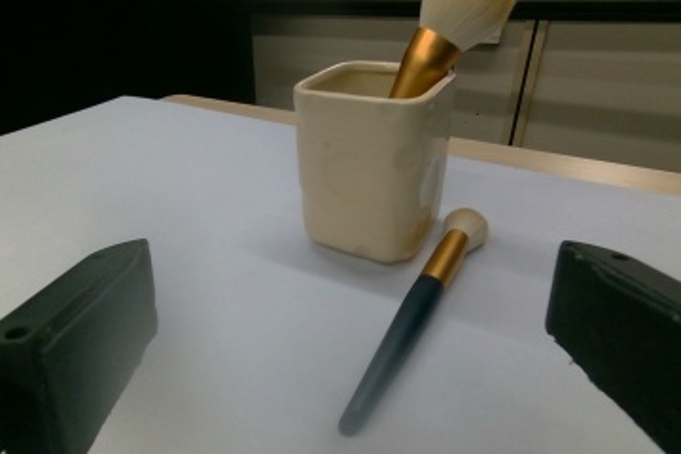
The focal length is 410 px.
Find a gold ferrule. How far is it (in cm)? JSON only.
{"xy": [432, 53], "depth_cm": 23.7}
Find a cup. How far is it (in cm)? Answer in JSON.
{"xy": [371, 137], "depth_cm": 21.8}
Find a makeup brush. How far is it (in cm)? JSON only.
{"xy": [466, 222], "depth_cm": 26.4}
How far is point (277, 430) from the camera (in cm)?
17.9
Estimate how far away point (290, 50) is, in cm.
163.8
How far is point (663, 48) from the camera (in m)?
1.100
